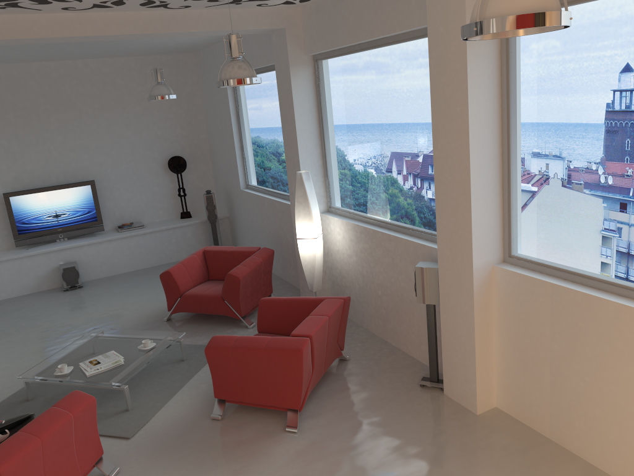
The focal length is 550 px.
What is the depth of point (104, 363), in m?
5.21
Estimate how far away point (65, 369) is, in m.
5.11
